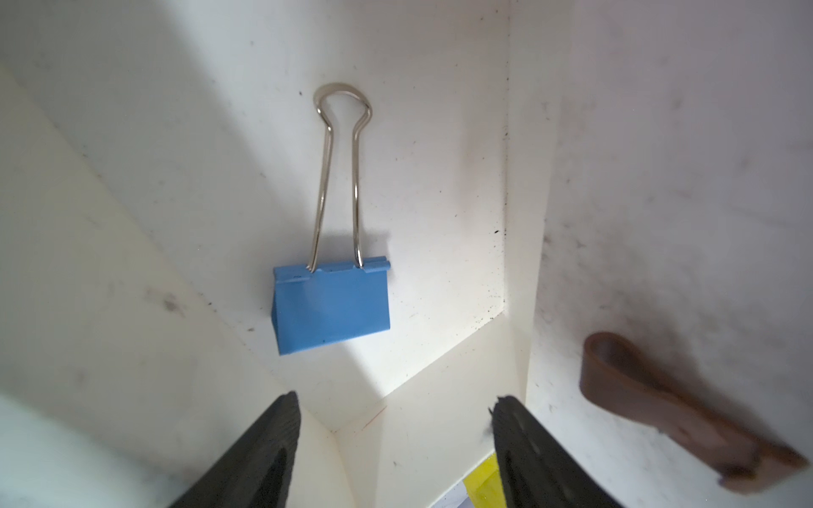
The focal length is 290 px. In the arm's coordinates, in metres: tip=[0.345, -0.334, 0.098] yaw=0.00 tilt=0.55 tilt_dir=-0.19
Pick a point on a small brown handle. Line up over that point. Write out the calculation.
Small brown handle: pixel (622, 383)
Going straight down, the gripper lands at: (344, 313)
Offset right in the picture ≈ 0.043 m
Offset up in the picture ≈ 0.028 m (as if seen from straight overhead; perspective puts the point's pixel below the landing spot)
Picture right, in the arm's axes = (cos(yaw), sin(yaw)) = (cos(0.00), sin(0.00)) = (1.000, 0.000)
Picture up, in the arm's axes = (-sin(yaw), cos(yaw)) = (0.000, 1.000)
Move = offset right × picture right + offset up × picture up = 0.043 × (1.000, 0.000) + 0.028 × (0.000, 1.000) = (0.043, 0.028) m
New position = tip + move = (0.345, -0.334) + (0.043, 0.028) = (0.388, -0.306) m
Length of the move = √(0.043² + 0.028²) = 0.051 m
Lined up already (within 0.02 m)? 0.051 ≥ 0.02, so no
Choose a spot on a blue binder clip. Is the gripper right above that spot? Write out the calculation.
Blue binder clip: pixel (331, 300)
Going straight down, the gripper lands at: (344, 313)
Offset right in the picture ≈ -0.004 m
Offset up in the picture ≈ 0.007 m
Picture right, in the arm's axes = (cos(yaw), sin(yaw)) = (cos(0.00), sin(0.00)) = (1.000, 0.000)
Picture up, in the arm's axes = (-sin(yaw), cos(yaw)) = (0.000, 1.000)
Move = offset right × picture right + offset up × picture up = -0.004 × (1.000, 0.000) + 0.007 × (0.000, 1.000) = (-0.004, 0.007) m
New position = tip + move = (0.345, -0.334) + (-0.004, 0.007) = (0.341, -0.327) m
Length of the move = √((-0.004)² + 0.007²) = 0.008 m
Lined up (within 0.02 m)? 0.008 < 0.02, so yes
